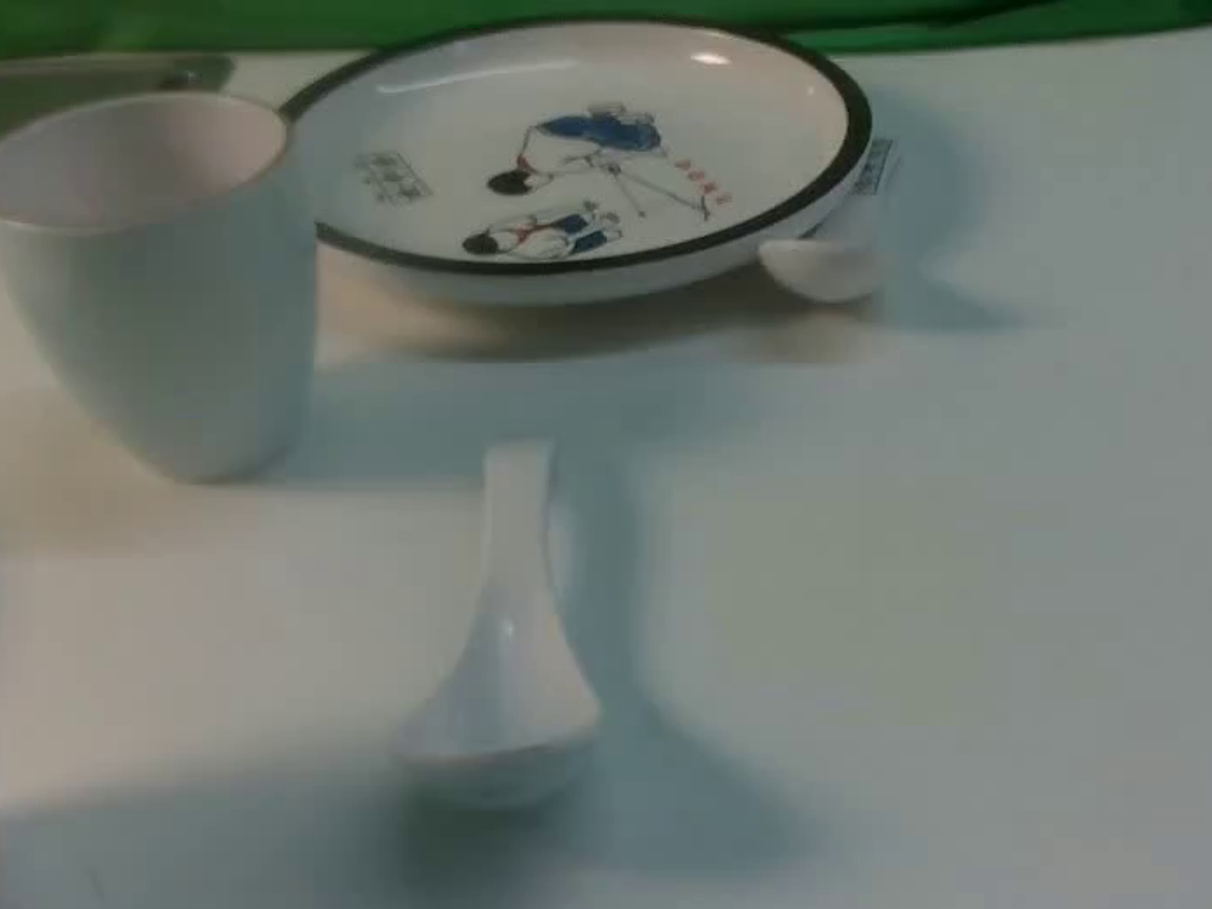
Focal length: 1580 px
The physical width of the plain white cup comes out to 6 centimetres.
A ruler laid along the plain white cup would read about 9 centimetres.
The white spoon lies at roughly 34 centimetres from the camera.
